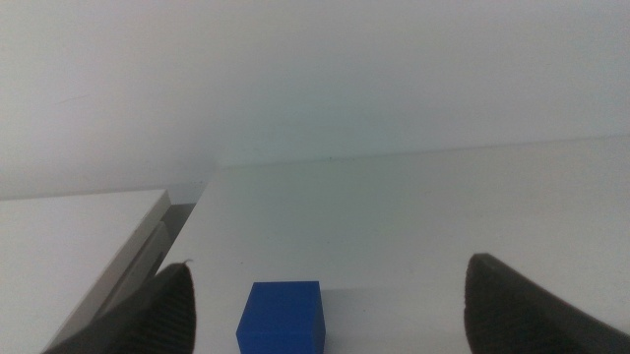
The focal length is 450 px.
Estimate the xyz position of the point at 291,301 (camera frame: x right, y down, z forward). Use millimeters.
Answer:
(-16, 87, 314)

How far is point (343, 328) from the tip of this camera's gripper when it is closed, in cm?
25.0

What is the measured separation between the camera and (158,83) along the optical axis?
0.594 m

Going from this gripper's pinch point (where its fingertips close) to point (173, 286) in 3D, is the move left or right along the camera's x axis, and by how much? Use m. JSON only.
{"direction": "left", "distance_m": 0.036}

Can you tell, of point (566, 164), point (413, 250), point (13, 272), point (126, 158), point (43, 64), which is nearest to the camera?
point (413, 250)

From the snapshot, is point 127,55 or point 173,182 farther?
point 173,182

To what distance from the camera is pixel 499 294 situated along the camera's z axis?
0.100 m

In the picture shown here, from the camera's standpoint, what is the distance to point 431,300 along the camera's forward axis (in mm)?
370

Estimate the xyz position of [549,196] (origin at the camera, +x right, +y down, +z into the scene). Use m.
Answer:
(0.257, 0.021, 0.490)

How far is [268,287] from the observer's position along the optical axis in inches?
12.96

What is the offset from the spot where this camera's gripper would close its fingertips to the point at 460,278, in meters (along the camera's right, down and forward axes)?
(0.122, 0.057, 0.269)

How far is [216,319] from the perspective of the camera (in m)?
0.378

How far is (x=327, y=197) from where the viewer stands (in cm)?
54.4

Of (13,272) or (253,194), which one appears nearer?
(13,272)

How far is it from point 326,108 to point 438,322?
33.5 centimetres

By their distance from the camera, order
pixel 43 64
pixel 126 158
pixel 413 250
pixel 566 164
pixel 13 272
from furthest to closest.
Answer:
pixel 126 158 → pixel 43 64 → pixel 566 164 → pixel 13 272 → pixel 413 250

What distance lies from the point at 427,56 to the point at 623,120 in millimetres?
280

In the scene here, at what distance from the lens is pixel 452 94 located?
584mm

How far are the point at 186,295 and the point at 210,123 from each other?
1.733 ft

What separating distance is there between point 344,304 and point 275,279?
7.4 cm

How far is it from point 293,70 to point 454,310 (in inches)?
14.08

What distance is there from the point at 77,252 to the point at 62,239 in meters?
0.043

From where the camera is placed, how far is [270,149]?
0.633 metres

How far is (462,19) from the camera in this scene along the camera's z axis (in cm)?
54.1

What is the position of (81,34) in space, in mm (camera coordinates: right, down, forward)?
(-296, -181, 568)

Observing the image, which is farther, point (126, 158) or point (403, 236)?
point (126, 158)

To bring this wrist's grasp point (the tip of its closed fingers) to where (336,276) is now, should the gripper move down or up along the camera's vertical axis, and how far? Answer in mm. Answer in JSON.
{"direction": "down", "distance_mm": 61}
